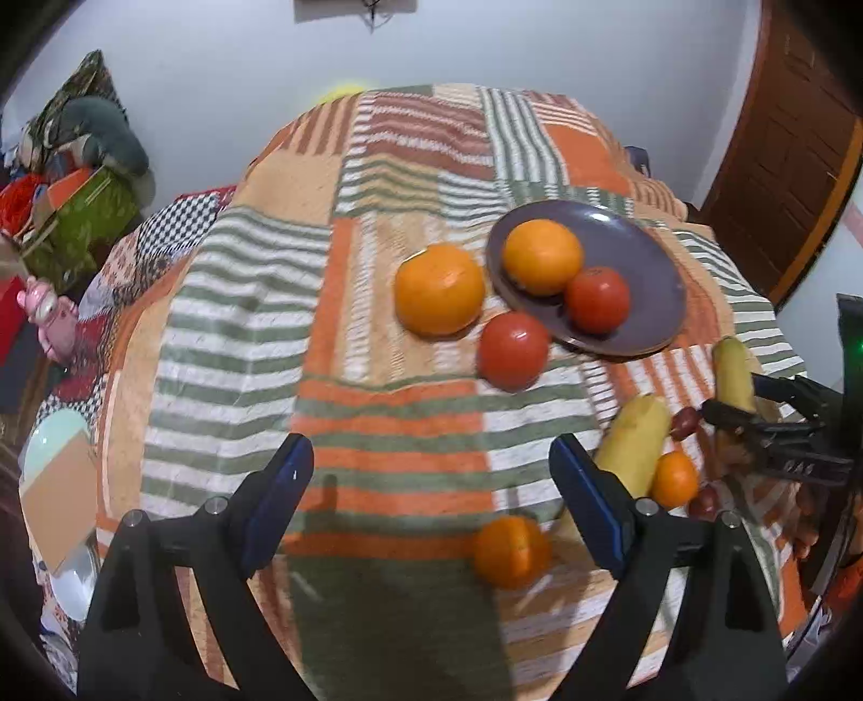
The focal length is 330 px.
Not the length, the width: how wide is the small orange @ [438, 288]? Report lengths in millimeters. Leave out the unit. 61
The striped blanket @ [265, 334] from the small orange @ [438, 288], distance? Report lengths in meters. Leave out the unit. 0.130
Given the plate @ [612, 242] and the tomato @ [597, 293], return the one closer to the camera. tomato
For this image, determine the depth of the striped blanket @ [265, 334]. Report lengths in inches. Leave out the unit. 8.7
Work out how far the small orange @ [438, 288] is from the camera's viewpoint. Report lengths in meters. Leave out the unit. 0.210
